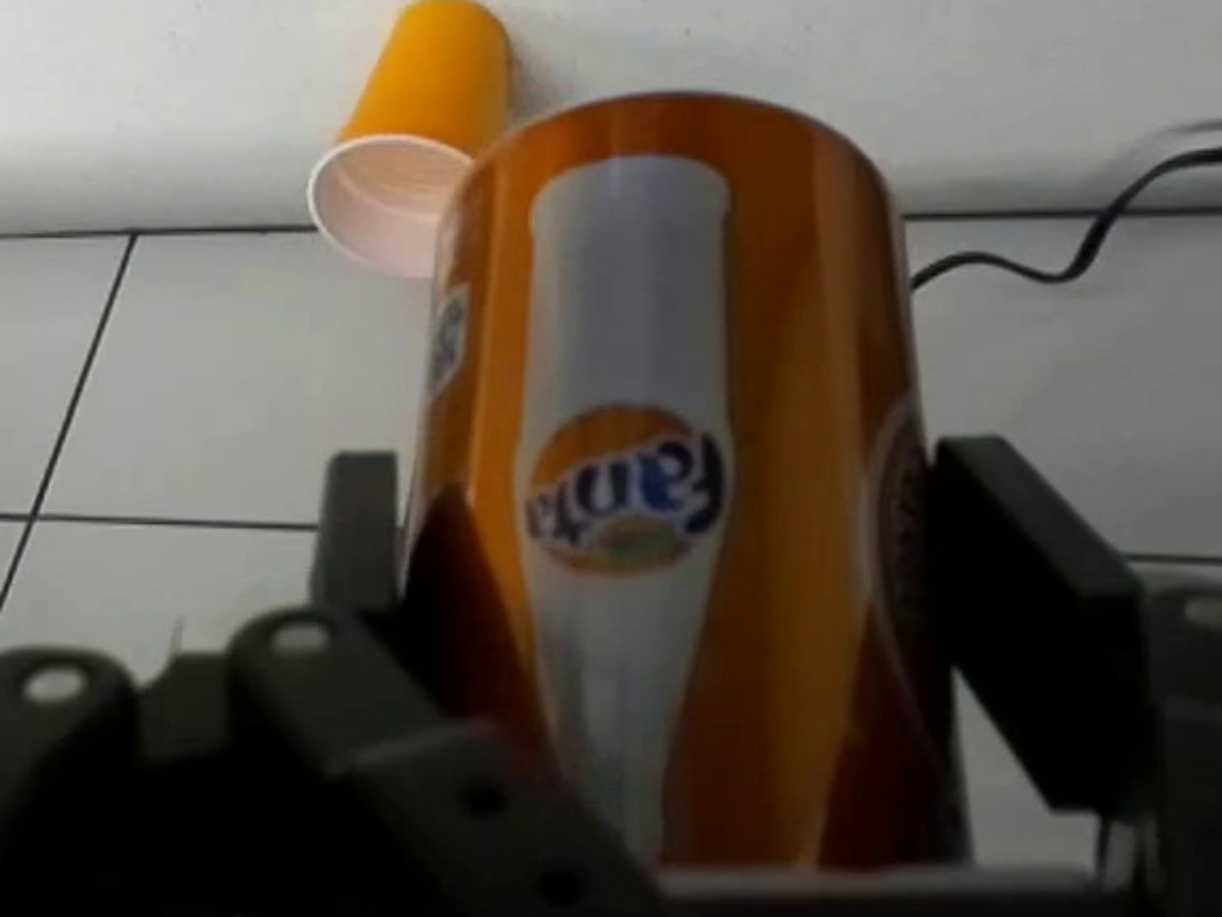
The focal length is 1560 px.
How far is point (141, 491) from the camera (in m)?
0.780
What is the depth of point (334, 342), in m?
0.820
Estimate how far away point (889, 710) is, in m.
0.126
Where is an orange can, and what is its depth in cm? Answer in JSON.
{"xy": [667, 535], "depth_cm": 12.8}
